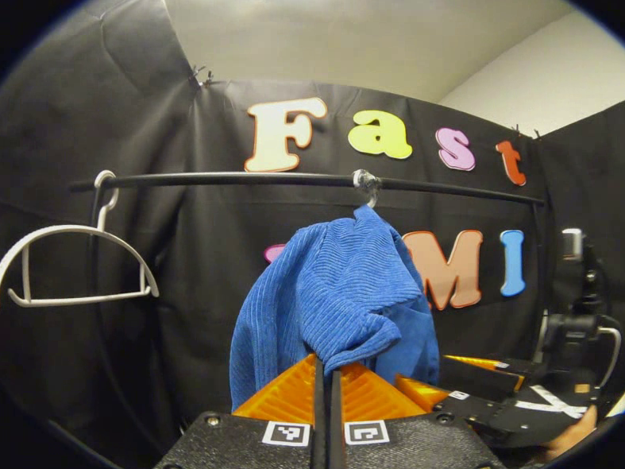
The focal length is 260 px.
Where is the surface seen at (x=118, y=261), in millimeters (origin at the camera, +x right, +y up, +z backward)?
(-381, -59, -389)

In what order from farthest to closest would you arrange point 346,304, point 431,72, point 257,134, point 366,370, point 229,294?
point 431,72 > point 257,134 > point 229,294 > point 346,304 > point 366,370

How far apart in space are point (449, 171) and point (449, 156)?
7.2cm

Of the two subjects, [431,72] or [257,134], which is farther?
[431,72]

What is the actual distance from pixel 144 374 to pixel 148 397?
0.255ft

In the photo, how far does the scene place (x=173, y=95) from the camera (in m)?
0.583

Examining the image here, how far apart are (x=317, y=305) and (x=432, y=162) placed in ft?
2.655

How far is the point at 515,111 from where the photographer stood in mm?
1116

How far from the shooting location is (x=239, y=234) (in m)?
0.687

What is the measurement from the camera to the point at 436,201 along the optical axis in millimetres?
720

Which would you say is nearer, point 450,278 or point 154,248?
point 154,248

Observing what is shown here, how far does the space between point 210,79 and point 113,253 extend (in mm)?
854

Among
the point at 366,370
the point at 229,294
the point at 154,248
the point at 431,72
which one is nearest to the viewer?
the point at 366,370

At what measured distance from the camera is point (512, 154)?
0.844 metres

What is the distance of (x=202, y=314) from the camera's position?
605 millimetres

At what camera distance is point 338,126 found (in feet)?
2.522

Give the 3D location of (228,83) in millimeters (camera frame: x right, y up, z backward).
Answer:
(-340, 668, -793)

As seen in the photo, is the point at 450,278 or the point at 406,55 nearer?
the point at 450,278

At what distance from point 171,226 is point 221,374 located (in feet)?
1.555

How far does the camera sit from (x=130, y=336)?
42.1 centimetres

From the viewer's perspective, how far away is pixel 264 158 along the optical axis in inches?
28.46

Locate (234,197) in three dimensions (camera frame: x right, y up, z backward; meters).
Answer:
(-0.227, 0.122, -0.708)

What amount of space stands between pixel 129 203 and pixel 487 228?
1.014 m
